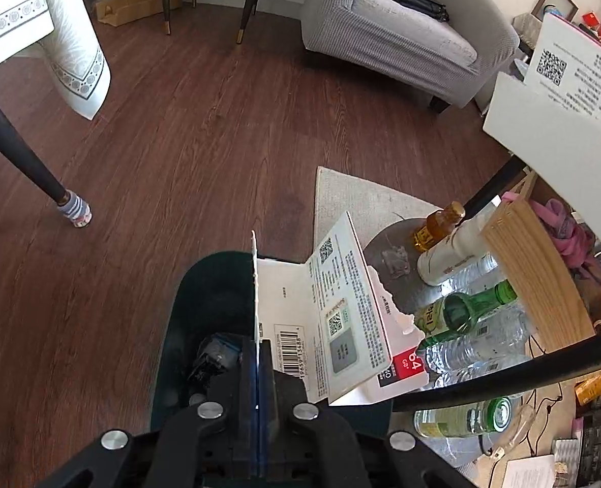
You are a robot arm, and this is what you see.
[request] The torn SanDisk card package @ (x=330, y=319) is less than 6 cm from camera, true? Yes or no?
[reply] No
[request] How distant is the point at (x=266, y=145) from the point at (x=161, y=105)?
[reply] 32.6 cm
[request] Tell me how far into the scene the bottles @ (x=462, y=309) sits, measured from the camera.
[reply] 38.5 cm
